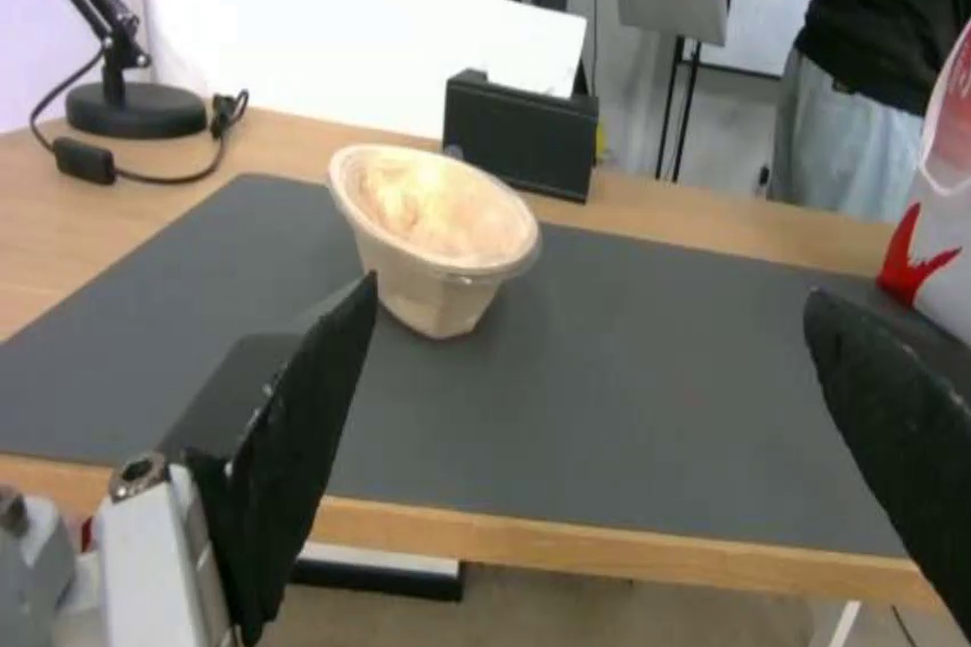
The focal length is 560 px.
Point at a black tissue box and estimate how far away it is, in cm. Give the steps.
Pixel: (533, 139)
Endpoints: (445, 117), (594, 152)
Span in the image = √((594 − 445)² + (152 − 117)²) = 153 px
Physical span ≈ 19.6 cm
Depth = focal length × physical span / span in the image = 560 × 19.6 / 153 = 71.7 cm
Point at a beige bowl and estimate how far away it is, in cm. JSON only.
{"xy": [442, 230], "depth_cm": 49.4}
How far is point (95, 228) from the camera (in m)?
0.44
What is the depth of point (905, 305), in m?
0.64
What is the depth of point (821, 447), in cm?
39.2
